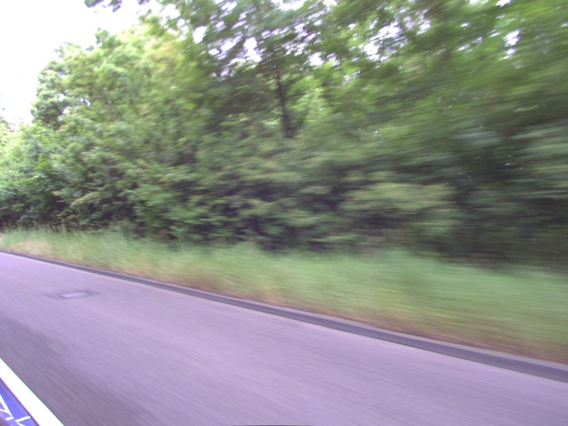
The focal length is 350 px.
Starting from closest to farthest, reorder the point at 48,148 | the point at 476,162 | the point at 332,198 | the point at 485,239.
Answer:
the point at 476,162 → the point at 485,239 → the point at 332,198 → the point at 48,148

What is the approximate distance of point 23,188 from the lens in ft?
59.4

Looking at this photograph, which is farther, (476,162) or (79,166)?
(79,166)

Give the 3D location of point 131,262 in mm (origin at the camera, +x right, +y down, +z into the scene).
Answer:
(-3980, 1248, 9167)

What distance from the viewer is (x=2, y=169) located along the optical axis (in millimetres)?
22061

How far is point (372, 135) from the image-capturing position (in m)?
7.38

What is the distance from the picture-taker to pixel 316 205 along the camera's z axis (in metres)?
8.53

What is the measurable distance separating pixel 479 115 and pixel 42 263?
13.6 metres

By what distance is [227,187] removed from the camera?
8.81 metres

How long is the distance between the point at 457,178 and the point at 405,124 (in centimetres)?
156

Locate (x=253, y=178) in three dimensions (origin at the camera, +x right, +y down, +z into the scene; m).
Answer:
(-0.77, -0.85, 8.96)

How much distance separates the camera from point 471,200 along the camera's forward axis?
642 cm

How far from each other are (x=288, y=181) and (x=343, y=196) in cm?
129

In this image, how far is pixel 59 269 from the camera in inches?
417

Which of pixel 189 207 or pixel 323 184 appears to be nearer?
pixel 323 184

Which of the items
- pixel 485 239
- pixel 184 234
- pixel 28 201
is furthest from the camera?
pixel 28 201

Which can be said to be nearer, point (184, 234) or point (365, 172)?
point (365, 172)

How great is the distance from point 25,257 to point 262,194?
11343 millimetres

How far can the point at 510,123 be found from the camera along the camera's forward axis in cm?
582

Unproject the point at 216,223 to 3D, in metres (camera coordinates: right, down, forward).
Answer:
(-1.70, 0.25, 8.79)

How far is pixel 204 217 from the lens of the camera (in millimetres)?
9339

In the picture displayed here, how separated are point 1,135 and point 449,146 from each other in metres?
33.1

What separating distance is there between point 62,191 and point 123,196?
5.80 metres
